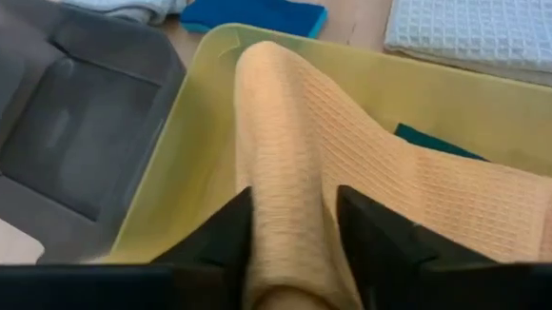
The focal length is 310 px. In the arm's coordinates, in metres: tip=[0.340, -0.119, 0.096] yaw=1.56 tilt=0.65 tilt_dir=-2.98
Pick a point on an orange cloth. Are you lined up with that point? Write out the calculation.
Orange cloth: pixel (360, 160)
Spot straight below the gripper: (294, 195)
Offset right in the picture: about 0.030 m
Offset up in the picture: about 0.020 m
Picture right, in the arm's axes = (cos(yaw), sin(yaw)) = (cos(1.56), sin(1.56)) = (0.011, 1.000)
Picture up, in the arm's axes = (-sin(yaw), cos(yaw)) = (-1.000, 0.011)
Move = offset right * picture right + offset up * picture up = 0.030 * (0.011, 1.000) + 0.020 * (-1.000, 0.011) = (-0.020, 0.030) m
New position = tip + move = (0.340, -0.119) + (-0.020, 0.030) = (0.320, -0.089) m
Length of the move = sqrt((-0.020)^2 + 0.030^2) = 0.036 m
Lined up (within 0.02 m)? 0.036 >= 0.02, so no
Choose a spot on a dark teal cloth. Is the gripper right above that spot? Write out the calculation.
Dark teal cloth: pixel (436, 144)
Spot straight below the gripper: (294, 195)
Offset right in the picture: about 0.088 m
Offset up in the picture: about 0.042 m
Picture right, in the arm's axes = (cos(yaw), sin(yaw)) = (cos(1.56), sin(1.56)) = (0.011, 1.000)
Picture up, in the arm's axes = (-sin(yaw), cos(yaw)) = (-1.000, 0.011)
Move = offset right * picture right + offset up * picture up = 0.088 * (0.011, 1.000) + 0.042 * (-1.000, 0.011) = (-0.041, 0.088) m
New position = tip + move = (0.340, -0.119) + (-0.041, 0.088) = (0.299, -0.031) m
Length of the move = sqrt((-0.041)^2 + 0.088^2) = 0.097 m
Lined up (within 0.02 m)? 0.097 >= 0.02, so no
